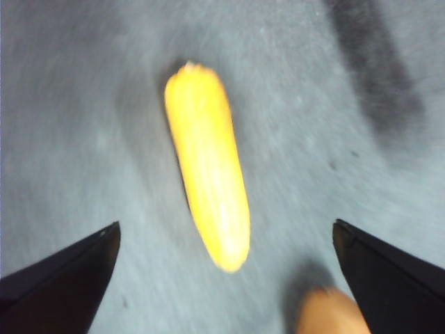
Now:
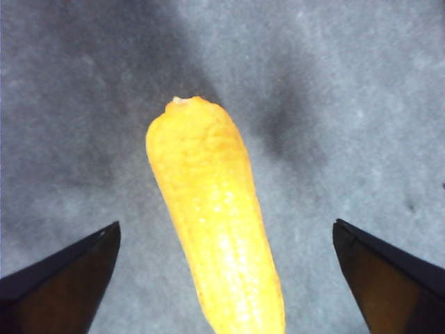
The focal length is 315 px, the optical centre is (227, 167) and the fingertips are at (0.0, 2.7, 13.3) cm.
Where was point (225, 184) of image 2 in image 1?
[217, 127]
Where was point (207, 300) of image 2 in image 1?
[198, 212]
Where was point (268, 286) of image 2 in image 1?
[241, 206]
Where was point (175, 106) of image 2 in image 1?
[187, 69]
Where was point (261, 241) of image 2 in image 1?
[238, 174]
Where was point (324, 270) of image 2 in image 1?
[275, 205]
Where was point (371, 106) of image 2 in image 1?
[306, 95]
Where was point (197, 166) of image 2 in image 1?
[201, 111]
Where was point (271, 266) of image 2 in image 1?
[243, 192]
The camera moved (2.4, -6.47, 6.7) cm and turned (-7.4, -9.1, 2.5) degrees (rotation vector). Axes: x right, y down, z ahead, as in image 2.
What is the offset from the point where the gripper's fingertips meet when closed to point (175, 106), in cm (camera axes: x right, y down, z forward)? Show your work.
In image 1: (187, 69)
Lens distortion: small
Without the rotation = (187, 69) rotated by (7.4, 9.1, -2.5) degrees = (231, 24)
Shift in y = 24 - 106 = -82 px
Pixels from centre = 24 - 167 = -143 px
Depth = (focal length * move down - pixels from centre * move ahead) / shift = (315 * (-6.47) - (-143) * 6.7) / (-82) = (-2038.05 - (-958.1)) / (-82) = -1079.95 / (-82) = 13.2 cm
Right of the camera = (x - centre x) * depth / focal length = (175 - 227) * 13.2 / 315 = -2.2 cm
Down from the camera = (y - centre y) * depth / focal length = (106 - 167) * 13.2 / 315 = -2.6 cm
Offset = (right, down, depth) - fingertips = (-2.2, -2.6, 13.2) - (0.0, 2.7, 13.3) = (-2.2, -5.3, -0.1) cm
Between the fingers? no
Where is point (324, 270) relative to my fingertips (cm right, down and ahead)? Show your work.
In image 1: (275, 205)
Lens distortion: small
Without the rotation = (275, 205) rotated by (7.4, 9.1, -2.5) degrees = (328, 161)
Shift in y = 161 - 270 = -109 px
Pixels from centre = 161 - 167 = -6 px
Depth = (focal length * move down - pixels from centre * move ahead) / shift = (315 * (-6.47) - (-6) * 6.7) / (-109) = (-2038.05 - (-40.2)) / (-109) = -1997.85 / (-109) = 18.3 cm
Right of the camera = (x - centre x) * depth / focal length = (324 - 227) * 18.3 / 315 = 5.6 cm
Down from the camera = (y - centre y) * depth / focal length = (270 - 167) * 18.3 / 315 = 6.0 cm
Offset = (right, down, depth) - fingertips = (5.6, 6.0, 18.3) - (0.0, 2.7, 13.3) = (5.6, 3.3, 5.0) cm
Between the fingers? no
